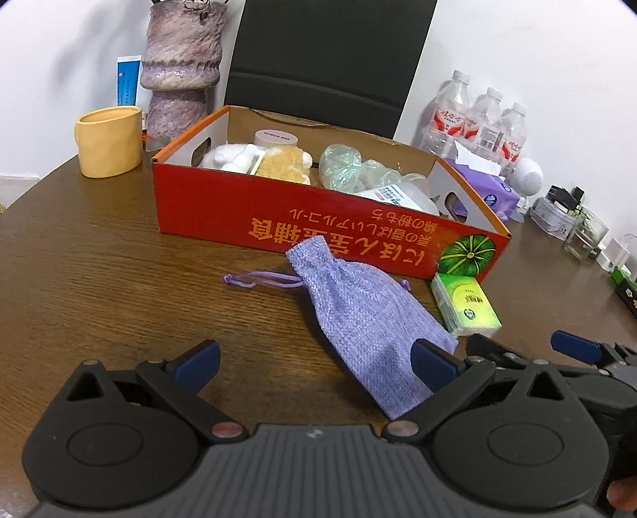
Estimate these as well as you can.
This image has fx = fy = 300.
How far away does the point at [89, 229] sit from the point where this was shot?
The point at [89, 229] sits about 0.224m away.

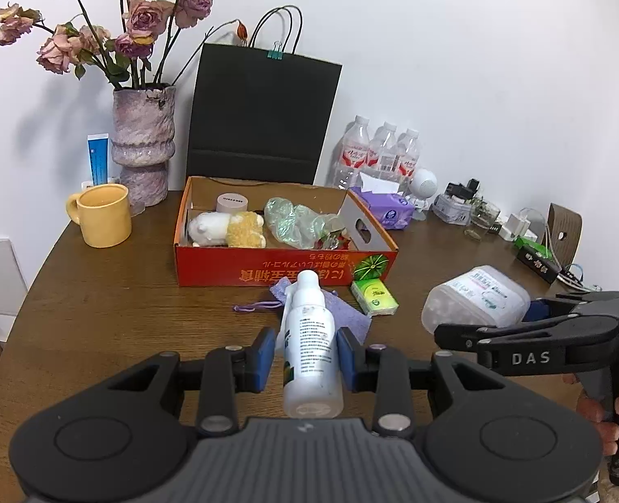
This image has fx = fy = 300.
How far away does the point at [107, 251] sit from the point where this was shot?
The point at [107, 251] sits about 0.409m away.

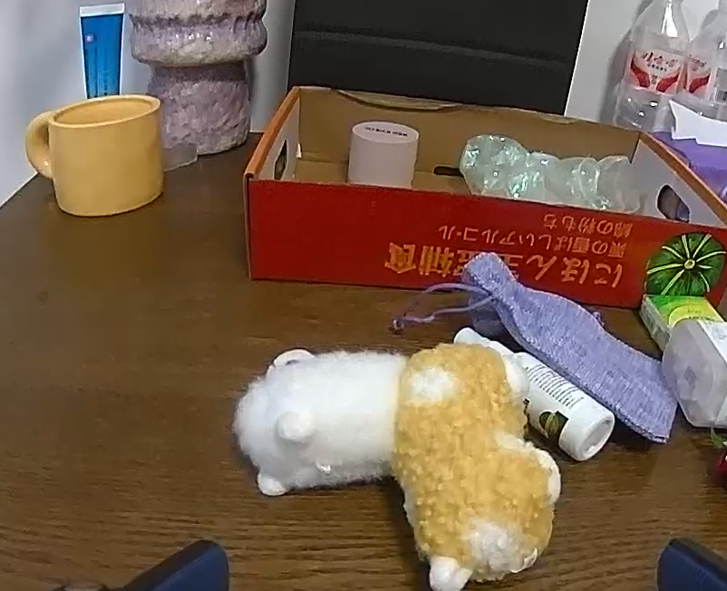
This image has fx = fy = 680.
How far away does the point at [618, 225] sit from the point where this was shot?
The point at [618, 225] sits about 0.398m away.

